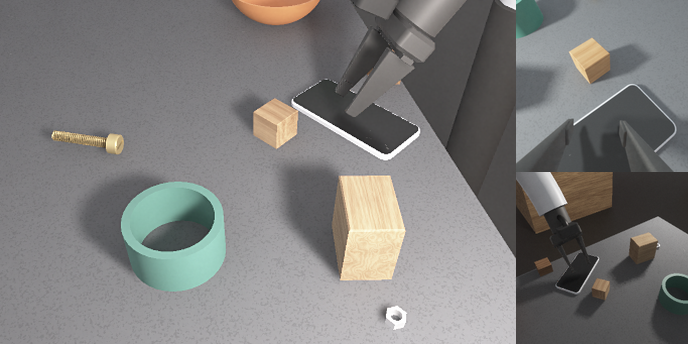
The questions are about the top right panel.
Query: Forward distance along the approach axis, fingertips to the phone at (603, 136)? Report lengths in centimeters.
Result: 1.1
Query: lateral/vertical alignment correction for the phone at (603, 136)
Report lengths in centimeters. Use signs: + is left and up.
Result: -0.7, -1.8
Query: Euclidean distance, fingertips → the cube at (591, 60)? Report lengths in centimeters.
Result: 7.3
